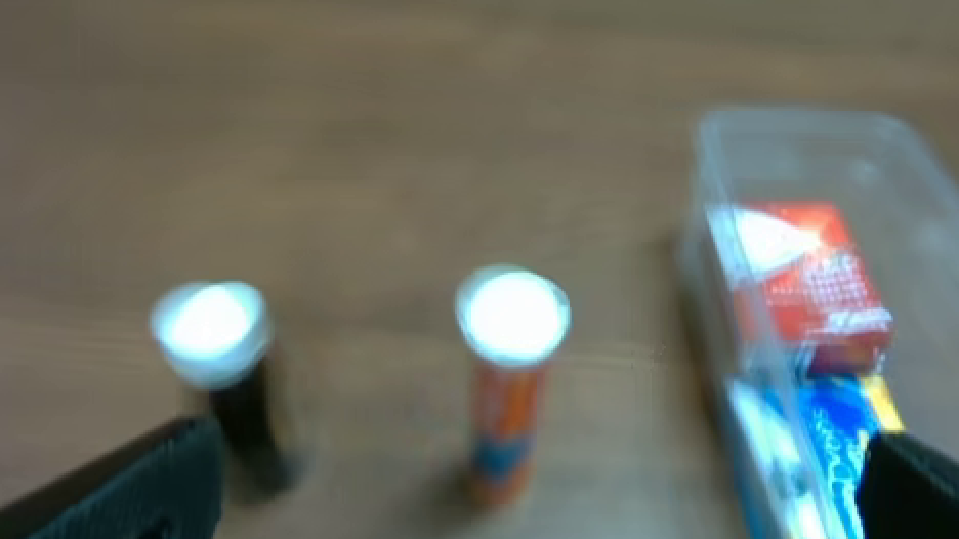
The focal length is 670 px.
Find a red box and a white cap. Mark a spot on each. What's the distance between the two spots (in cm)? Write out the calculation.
Red box: pixel (830, 316), depth ≈ 33.1 cm
White cap: pixel (212, 316), depth ≈ 24.8 cm
Difference in the image plane ≈ 26.8 cm
Depth difference = 33.1 - 24.8 = 8.3 cm
Total distance = sqrt(difference in the image plane^2 + depth difference^2) = sqrt(26.8^2 + 8.3^2) = 28.1 cm
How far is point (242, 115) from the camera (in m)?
0.50
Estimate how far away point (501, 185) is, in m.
0.47
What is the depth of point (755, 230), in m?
0.37
